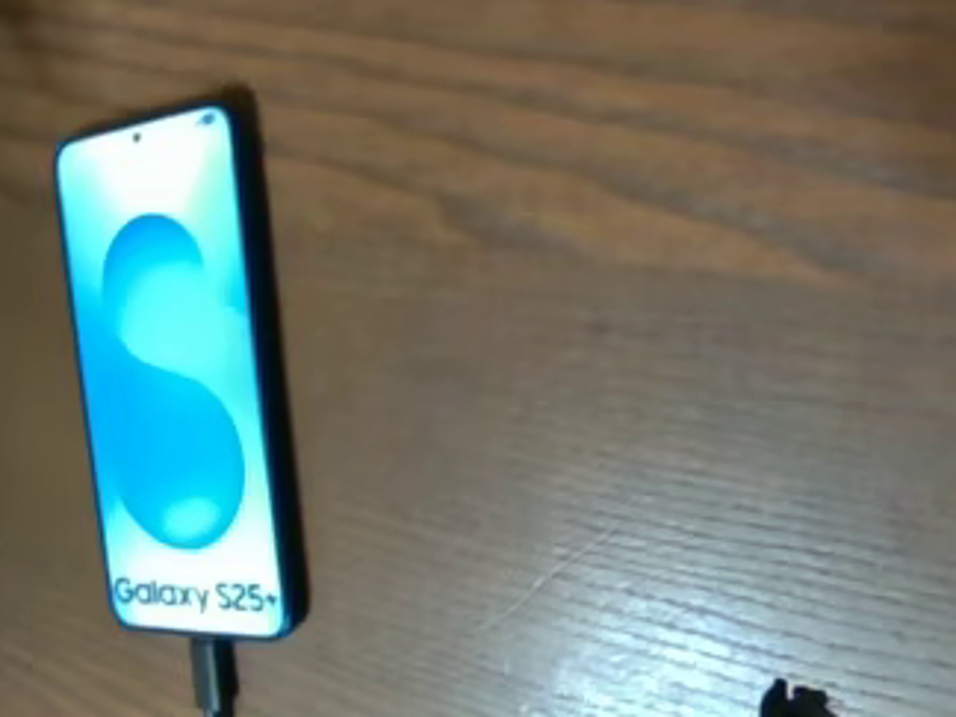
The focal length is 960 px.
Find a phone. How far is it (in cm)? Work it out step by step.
Position in the image: (160, 169)
Edges: (152, 112), (210, 634)
Apparent size = √((210 - 152)² + (634 - 112)²) = 525 px
True size ≈ 15.6 cm
Depth = focal length · true size / apparent size = 960 · 15.6 / 525 = 28.5 cm
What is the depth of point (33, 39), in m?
0.304
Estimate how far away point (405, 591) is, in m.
0.272
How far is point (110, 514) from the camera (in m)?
0.307
